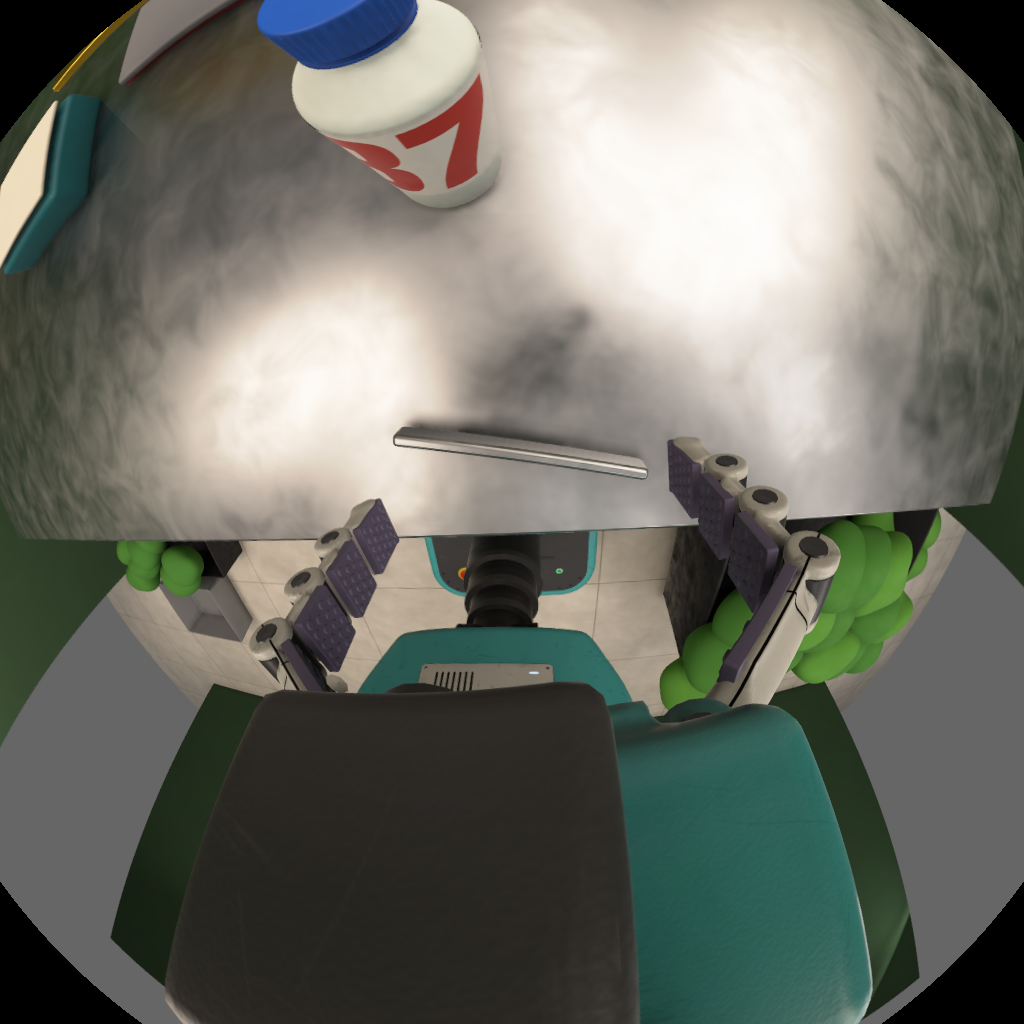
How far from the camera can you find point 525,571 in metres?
0.72

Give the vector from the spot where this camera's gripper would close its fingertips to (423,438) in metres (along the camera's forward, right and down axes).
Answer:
(0.057, -0.054, -0.033)

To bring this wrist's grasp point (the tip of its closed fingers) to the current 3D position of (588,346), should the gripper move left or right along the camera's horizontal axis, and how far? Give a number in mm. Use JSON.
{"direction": "right", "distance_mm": 37}

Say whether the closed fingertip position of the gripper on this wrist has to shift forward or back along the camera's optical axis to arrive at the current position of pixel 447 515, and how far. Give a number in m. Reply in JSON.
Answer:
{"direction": "forward", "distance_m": 0.103}

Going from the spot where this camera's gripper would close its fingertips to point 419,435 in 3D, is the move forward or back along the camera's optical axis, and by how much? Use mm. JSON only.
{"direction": "forward", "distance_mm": 58}

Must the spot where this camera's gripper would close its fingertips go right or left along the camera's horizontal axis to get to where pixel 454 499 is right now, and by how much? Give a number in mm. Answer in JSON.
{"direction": "left", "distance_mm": 42}

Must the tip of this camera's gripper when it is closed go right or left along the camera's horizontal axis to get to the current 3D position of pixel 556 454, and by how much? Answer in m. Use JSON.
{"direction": "right", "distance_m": 0.020}

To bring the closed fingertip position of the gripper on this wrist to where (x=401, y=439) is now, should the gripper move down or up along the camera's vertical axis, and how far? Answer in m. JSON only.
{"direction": "up", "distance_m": 0.033}

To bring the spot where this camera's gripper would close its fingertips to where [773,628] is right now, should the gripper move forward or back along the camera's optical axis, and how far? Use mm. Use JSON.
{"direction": "back", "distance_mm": 92}

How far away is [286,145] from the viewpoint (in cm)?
12.1

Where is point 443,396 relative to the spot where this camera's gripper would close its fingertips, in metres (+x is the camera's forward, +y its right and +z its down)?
(0.061, -0.044, -0.059)

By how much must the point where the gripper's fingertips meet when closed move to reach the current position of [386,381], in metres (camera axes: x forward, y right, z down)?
(0.056, -0.078, -0.069)

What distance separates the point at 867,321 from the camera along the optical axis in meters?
0.16

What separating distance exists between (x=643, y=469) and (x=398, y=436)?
142 millimetres

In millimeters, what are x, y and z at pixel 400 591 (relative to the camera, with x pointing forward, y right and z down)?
(1454, -445, 317)

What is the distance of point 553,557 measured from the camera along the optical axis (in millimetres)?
1033

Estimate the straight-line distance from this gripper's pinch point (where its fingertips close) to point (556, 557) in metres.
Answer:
0.90

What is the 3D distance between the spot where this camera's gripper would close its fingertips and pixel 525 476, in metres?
0.09
